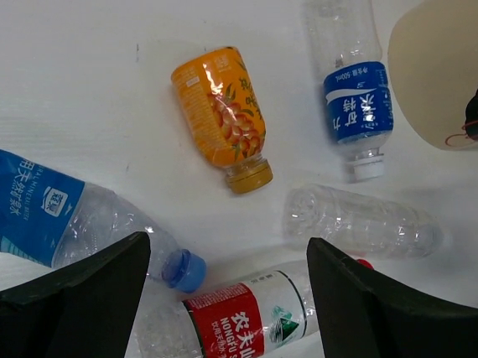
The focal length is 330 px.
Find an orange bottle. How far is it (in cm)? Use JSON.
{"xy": [212, 83], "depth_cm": 25.3}
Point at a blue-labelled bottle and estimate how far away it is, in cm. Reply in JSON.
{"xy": [346, 49], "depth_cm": 39.2}
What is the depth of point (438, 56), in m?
0.36
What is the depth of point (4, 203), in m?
0.20
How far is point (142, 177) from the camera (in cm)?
28.3
